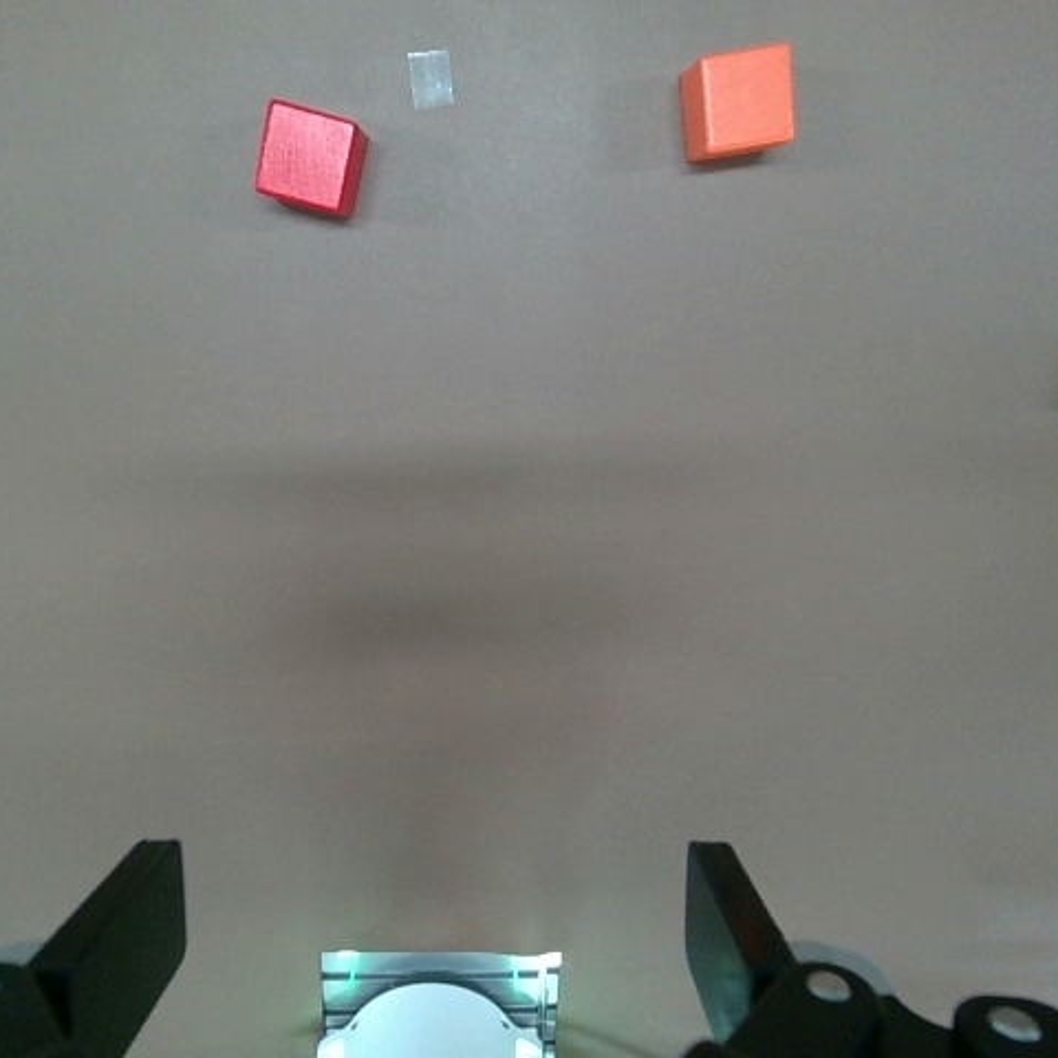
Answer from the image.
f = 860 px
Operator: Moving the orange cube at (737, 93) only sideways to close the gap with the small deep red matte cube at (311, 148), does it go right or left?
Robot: left
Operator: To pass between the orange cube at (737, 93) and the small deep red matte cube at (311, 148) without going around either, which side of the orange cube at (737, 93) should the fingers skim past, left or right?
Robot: left
